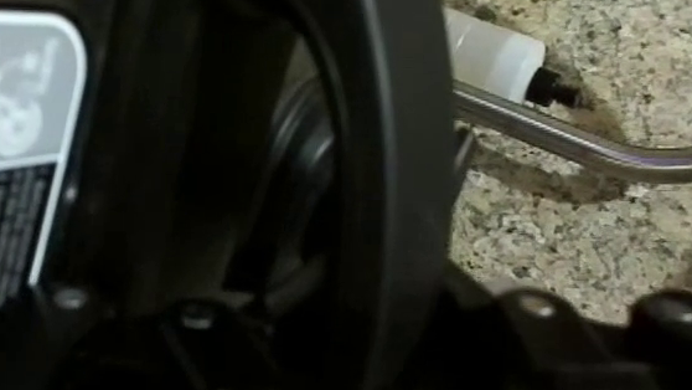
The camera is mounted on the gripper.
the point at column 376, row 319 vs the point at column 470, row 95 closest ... the point at column 376, row 319
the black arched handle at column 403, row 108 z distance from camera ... 12.3 cm
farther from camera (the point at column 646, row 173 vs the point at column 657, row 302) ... the point at column 646, row 173
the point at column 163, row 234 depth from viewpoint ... 14.5 cm
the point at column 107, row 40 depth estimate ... 12.0 cm
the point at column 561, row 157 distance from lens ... 68.9 cm
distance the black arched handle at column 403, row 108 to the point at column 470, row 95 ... 54.5 cm
